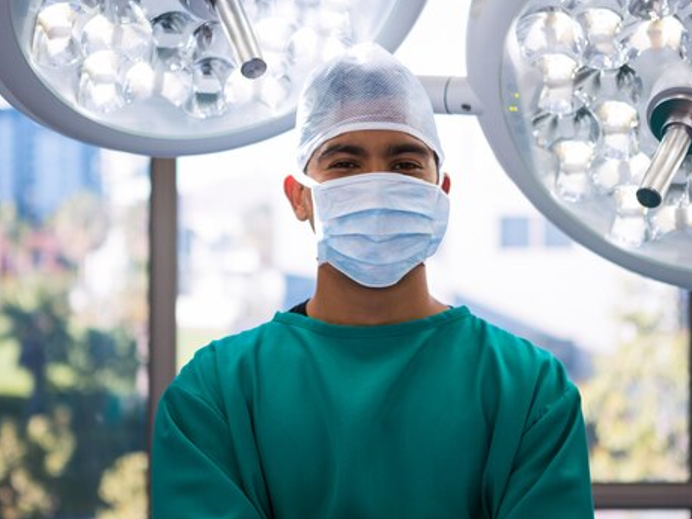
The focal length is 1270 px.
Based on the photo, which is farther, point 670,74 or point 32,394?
point 32,394

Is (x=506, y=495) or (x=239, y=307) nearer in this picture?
(x=506, y=495)

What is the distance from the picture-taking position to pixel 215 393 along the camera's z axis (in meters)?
1.77

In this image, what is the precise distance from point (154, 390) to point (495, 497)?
181 centimetres

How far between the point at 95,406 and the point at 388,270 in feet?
6.16

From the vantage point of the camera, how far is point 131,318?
11.2 ft

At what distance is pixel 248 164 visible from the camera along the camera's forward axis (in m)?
3.46

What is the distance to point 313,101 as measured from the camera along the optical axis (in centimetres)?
172

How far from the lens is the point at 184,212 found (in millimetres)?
3448

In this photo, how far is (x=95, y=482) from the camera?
3.43 metres

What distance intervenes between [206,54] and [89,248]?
6.18ft

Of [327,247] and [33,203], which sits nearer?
[327,247]

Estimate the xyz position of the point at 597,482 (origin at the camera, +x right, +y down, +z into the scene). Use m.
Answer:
(0.70, 0.62, 3.51)

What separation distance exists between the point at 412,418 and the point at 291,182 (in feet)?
1.26

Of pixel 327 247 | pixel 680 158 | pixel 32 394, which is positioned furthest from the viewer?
pixel 32 394

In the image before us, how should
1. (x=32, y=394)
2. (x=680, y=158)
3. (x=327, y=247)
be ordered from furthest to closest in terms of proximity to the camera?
(x=32, y=394)
(x=327, y=247)
(x=680, y=158)

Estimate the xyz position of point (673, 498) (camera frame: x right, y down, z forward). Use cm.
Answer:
(91, 66, 349)

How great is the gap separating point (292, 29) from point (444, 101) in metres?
0.22

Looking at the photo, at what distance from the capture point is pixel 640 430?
11.6 feet

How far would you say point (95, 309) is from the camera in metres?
3.41

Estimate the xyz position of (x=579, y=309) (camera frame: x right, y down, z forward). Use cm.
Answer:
(65, 14, 353)

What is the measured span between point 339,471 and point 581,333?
1942 millimetres

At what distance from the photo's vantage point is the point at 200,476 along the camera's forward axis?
5.59 ft
